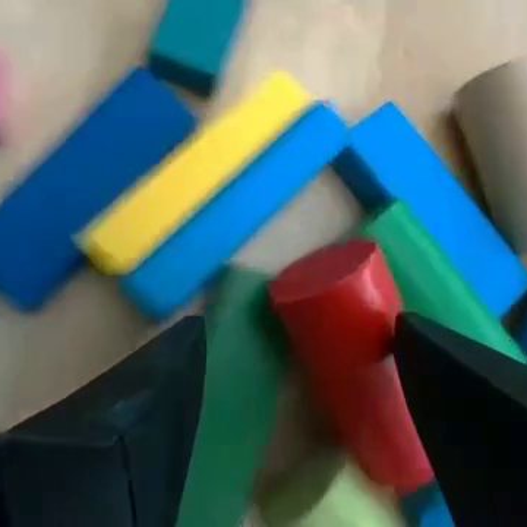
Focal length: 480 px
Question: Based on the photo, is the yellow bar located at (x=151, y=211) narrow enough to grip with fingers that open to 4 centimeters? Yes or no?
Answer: Yes

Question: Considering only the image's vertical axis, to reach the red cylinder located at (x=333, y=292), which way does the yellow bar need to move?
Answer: Down

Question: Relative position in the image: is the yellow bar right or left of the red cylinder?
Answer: Left

